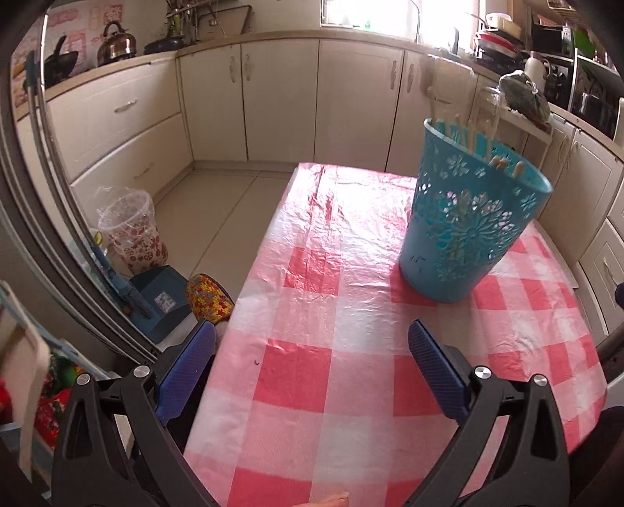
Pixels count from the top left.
Q1. Between the lined bin at x=131, y=230 and point x=239, y=52, which is further from where the shot was taken? Answer in JSON.
A1. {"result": "point x=239, y=52"}

Q2. Tell me if the blue box at x=160, y=299 is farther away than point x=486, y=337. Answer in JSON.
A2. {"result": true}

Q3. What's the depth of point x=408, y=280 in this frame in cm? Answer in JSON.
A3. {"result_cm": 24.6}

Q4. Of the two, point x=323, y=263 and point x=268, y=389, which one is farther back? Answer in JSON.
A4. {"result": "point x=323, y=263"}

Q5. Can you tell me which is farther away, point x=375, y=382 or point x=175, y=293? Answer in JSON.
A5. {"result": "point x=175, y=293"}

Q6. How far is point x=375, y=382 located from the lined bin at x=131, y=230 in cm? Answer in JSON.
A6. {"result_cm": 77.5}

Q7. Next, the distance between point x=239, y=52 and the blue box at x=160, y=299. Answer in cm. Answer in JSON.
A7. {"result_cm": 111.9}

Q8. how far is it point x=486, y=337 to point x=408, y=280
Answer in cm. Answer in JSON.
A8. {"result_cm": 11.4}

